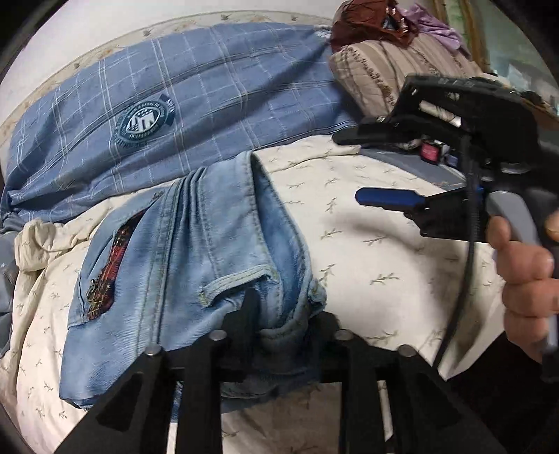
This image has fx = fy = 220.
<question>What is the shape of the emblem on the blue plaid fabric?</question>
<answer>Round</answer>
<question>Need the closer of the cream leaf-print bed cover @ (367, 251) and the point at (449, 177) to the camera.</question>
<answer>The cream leaf-print bed cover @ (367, 251).</answer>
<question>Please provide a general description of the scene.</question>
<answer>A faded blue denim garment lies on a cream cloth with a small leaf-like print, with the black gripper reaching toward it. Behind it is a blue plaid fabric, and further items of cloth are piled near the top right. A black device with a blue-tipped part is visible on the right.</answer>
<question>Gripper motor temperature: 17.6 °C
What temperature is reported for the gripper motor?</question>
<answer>17.6 °C</answer>
<question>Estimate depth: the faded light-blue denim pants @ (196, 258). Measure in cm. Roughly is fine.</question>
<answer>14 cm.</answer>
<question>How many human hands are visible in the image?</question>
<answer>One</answer>
